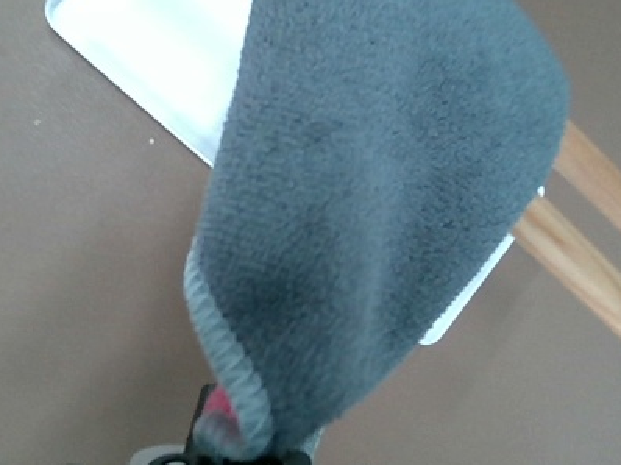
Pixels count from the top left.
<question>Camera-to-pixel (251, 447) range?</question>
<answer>12 centimeters</answer>
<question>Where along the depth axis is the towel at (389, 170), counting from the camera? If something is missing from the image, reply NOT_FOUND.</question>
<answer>14 centimeters</answer>
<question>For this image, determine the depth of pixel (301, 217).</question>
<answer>13 centimeters</answer>
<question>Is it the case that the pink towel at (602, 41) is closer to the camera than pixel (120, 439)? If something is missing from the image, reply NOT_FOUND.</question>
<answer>NOT_FOUND</answer>
